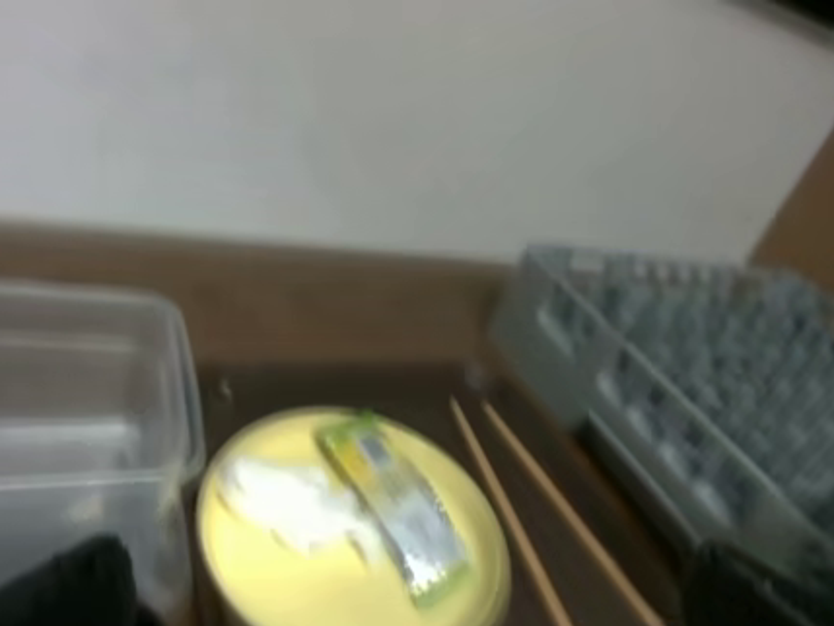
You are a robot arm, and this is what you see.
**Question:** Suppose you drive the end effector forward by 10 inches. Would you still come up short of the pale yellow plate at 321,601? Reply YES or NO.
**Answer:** NO.

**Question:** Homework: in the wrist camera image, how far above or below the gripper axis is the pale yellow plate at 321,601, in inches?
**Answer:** 8.0 inches down.

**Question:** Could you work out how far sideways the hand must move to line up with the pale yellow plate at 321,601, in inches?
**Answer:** 1.8 inches to the left.

